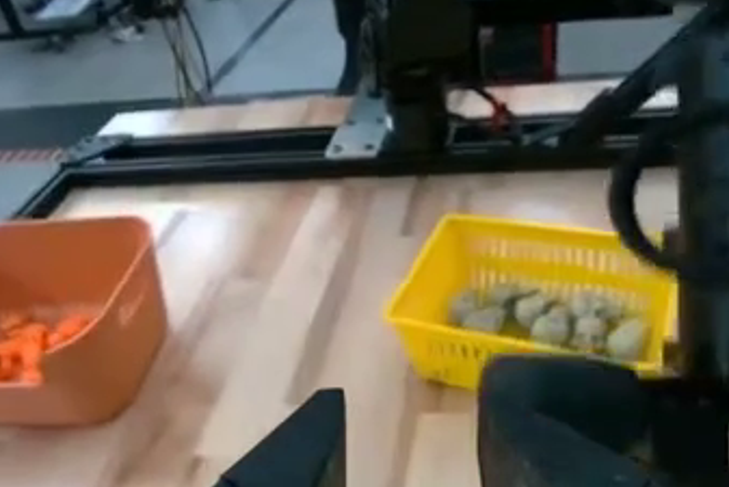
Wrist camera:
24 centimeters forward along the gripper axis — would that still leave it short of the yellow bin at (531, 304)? Yes
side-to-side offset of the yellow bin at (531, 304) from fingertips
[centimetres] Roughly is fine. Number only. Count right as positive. +10
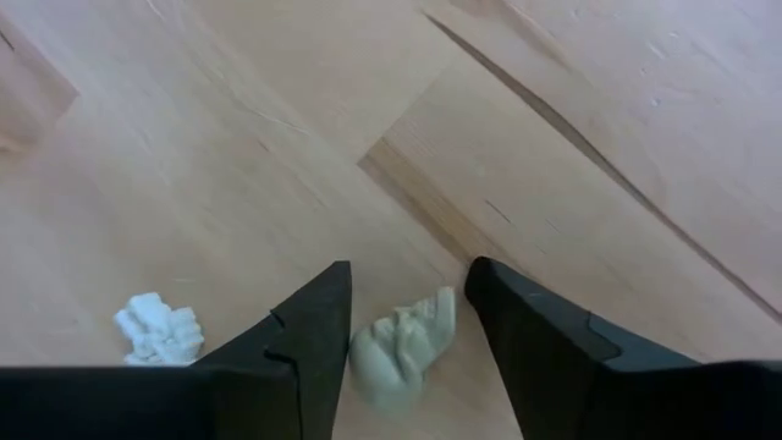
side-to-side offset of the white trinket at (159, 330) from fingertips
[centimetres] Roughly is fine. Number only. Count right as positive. -7
